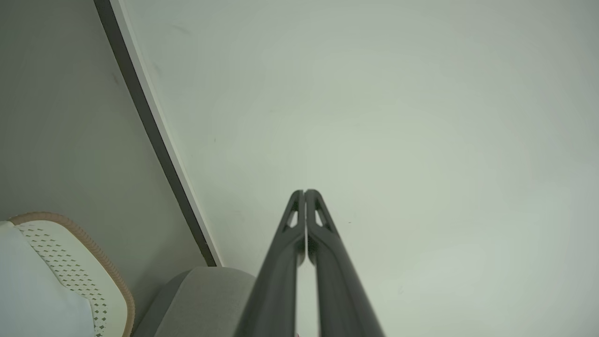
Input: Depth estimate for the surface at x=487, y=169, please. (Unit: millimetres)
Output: The camera is 661 mm from the surface at x=487, y=169.
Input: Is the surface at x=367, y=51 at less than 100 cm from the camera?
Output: Yep
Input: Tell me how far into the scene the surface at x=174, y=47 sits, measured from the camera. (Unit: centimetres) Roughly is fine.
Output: Somewhere near 56 cm.
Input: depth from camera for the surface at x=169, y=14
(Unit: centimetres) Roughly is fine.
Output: Estimated at 52 cm.
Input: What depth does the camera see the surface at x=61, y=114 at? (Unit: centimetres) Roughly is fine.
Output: Roughly 44 cm.
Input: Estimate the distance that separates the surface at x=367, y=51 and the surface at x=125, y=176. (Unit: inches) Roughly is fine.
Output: Close to 27 in.
